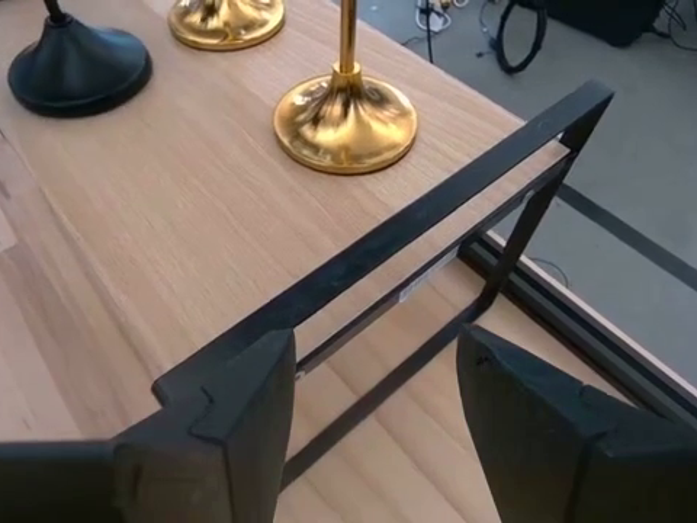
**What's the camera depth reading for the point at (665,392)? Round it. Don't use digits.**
twenty-nine centimetres

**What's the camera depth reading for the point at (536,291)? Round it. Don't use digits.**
thirty-three centimetres

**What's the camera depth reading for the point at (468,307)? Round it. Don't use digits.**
thirty-four centimetres

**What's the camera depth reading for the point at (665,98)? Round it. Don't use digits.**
one hundred eighty-four centimetres

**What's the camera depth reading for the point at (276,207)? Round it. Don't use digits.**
nineteen centimetres

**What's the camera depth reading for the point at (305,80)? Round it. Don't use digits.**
twenty-four centimetres

